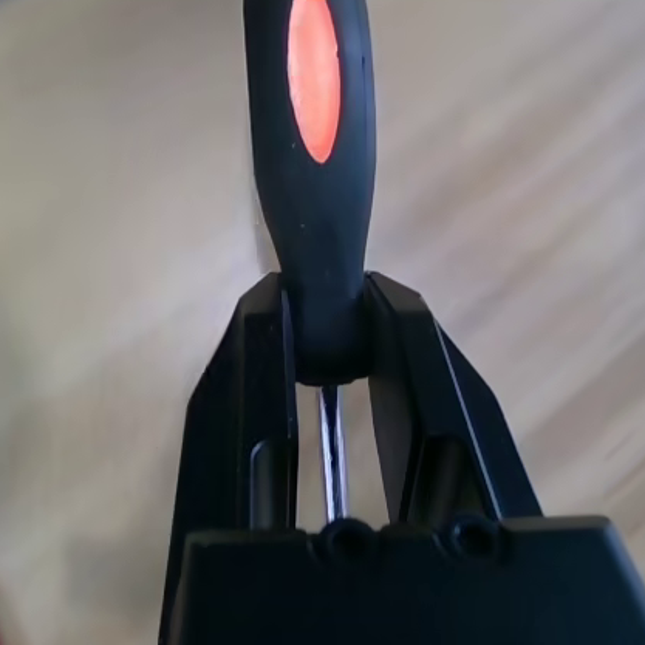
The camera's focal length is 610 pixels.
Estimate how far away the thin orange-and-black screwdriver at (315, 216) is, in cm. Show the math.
Real span: about 2.1 cm
Endpoints: (265, 219), (370, 213)
Span in pixels = sqrt((370 - 265)^2 + (219 - 213)^2) = 105 px
Depth = focal length * real span / span in pixels = 610 * 2.1 / 105 = 12.2 cm
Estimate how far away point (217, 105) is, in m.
0.166
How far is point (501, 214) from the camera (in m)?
0.156
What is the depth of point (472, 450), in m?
0.081
